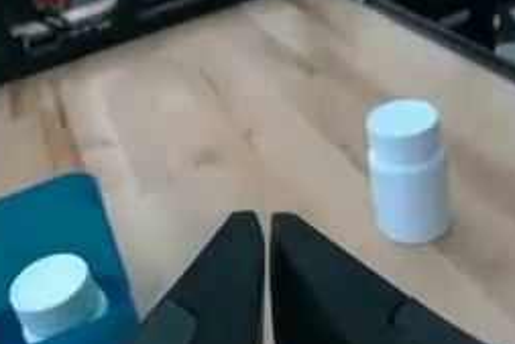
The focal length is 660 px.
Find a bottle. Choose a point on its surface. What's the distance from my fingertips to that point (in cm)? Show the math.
Where the fingertips would meet: at (266, 241), depth ≈ 11.0 cm
Bottle: at (406, 139), depth ≈ 35.9 cm
Ahead = object depth − fingertip depth = 35.9 − 11.0 = 24.9 cm
Right of the fingertips ≈ 9.9 cm
Down from the fingertips ≈ -1.2 cm
Distance = √(ahead² + right² + down²) = √(24.9² + 9.9² + (-1.2)²) = 26.8 cm
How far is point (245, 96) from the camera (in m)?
0.634
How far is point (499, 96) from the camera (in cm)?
54.4
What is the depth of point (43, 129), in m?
0.655
